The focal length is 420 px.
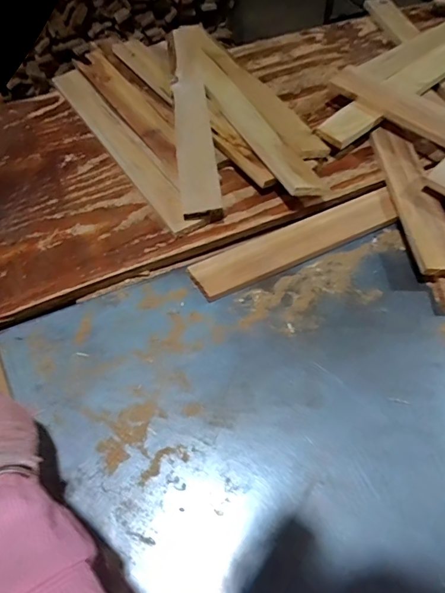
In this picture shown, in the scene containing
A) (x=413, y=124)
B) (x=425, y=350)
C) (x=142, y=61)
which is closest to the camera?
(x=425, y=350)

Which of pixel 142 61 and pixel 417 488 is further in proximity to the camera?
pixel 142 61

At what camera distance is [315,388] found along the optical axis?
1.613 feet

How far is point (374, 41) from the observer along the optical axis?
2.900 feet

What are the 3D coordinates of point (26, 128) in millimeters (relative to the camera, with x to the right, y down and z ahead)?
(-349, -299, 744)

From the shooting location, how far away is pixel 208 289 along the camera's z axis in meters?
0.549

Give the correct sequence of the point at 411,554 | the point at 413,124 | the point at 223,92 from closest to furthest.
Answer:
the point at 411,554 → the point at 413,124 → the point at 223,92

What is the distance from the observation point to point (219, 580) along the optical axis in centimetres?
39.1

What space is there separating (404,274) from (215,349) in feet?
0.920

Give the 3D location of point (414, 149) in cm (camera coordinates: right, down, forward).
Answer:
(30.3, -23.2, 66.0)

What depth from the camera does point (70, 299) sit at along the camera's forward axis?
1.820 ft

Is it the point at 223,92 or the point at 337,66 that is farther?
the point at 337,66

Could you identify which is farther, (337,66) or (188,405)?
(337,66)

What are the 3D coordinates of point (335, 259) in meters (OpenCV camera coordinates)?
(0.160, -0.052, 0.590)

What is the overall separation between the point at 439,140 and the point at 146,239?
45.4 centimetres

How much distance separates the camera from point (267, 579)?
1.287 feet

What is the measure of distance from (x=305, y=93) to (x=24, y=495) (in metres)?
0.774

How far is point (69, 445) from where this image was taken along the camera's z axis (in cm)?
45.9

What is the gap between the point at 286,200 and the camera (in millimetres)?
620

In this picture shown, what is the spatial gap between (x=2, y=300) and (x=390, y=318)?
0.503m

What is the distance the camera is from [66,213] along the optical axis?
2.068 feet

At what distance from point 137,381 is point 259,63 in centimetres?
70.4
